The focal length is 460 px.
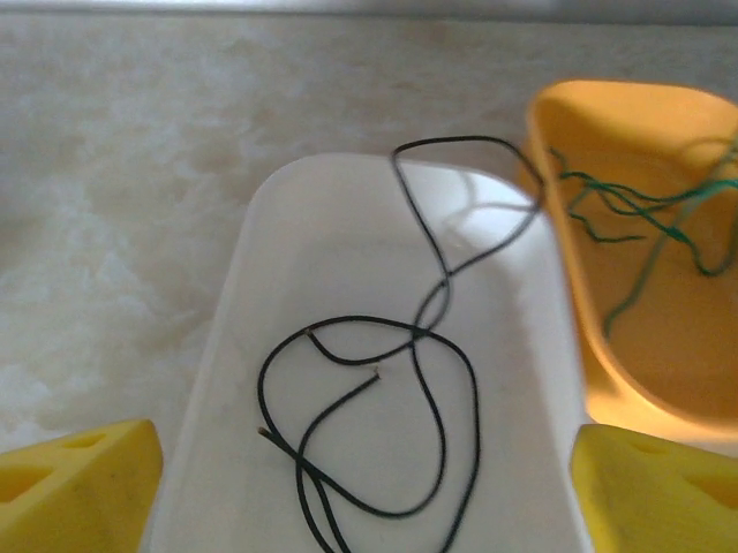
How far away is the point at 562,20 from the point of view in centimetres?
49.1

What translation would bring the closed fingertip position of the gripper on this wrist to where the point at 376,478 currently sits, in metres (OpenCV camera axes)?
(0.007, 0.066, 0.135)

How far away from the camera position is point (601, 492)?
8.4 centimetres

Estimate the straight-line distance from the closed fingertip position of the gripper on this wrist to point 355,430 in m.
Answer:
0.15

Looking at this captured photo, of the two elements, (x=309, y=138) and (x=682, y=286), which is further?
(x=309, y=138)

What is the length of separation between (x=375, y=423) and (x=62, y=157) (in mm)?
299

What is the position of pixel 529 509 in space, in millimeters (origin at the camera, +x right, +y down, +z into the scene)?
(85, 116, 227)

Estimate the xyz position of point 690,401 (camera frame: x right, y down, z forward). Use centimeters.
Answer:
(19.0, 7.0, 26.0)

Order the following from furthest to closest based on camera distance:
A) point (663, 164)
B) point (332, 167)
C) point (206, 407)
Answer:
point (663, 164) → point (332, 167) → point (206, 407)

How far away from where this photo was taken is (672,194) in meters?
0.34

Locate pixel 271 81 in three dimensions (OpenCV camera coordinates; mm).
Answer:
(-79, -175, 396)

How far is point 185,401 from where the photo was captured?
245 millimetres

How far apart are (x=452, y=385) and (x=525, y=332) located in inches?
1.99

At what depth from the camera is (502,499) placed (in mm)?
228

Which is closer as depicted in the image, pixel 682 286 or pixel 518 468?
pixel 518 468

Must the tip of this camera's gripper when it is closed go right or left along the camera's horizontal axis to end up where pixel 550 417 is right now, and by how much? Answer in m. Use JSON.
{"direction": "right", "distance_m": 0.087}

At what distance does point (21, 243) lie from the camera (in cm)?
29.2

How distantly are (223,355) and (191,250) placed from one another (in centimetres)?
9.8

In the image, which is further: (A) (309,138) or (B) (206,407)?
(A) (309,138)

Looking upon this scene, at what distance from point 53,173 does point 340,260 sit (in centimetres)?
22.1

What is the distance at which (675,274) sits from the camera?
0.31 metres

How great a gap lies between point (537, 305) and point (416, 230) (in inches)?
3.73

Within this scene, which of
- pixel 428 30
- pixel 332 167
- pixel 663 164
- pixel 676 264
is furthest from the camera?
pixel 428 30

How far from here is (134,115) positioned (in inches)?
14.28

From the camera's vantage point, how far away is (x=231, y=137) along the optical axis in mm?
356

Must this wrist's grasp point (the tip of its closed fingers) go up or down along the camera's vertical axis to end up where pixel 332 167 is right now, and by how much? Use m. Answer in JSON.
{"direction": "up", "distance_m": 0.100}

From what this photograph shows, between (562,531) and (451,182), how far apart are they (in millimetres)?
192
